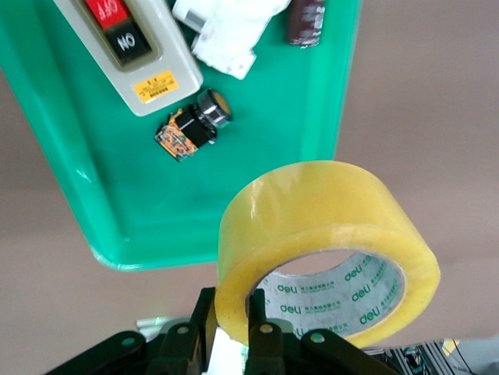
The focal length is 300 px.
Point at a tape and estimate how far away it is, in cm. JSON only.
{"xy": [326, 208], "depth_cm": 12.2}
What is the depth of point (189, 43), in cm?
23.4
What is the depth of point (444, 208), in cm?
42.2
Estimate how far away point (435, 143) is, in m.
0.35
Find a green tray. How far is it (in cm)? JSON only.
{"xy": [148, 210], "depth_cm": 34.6}
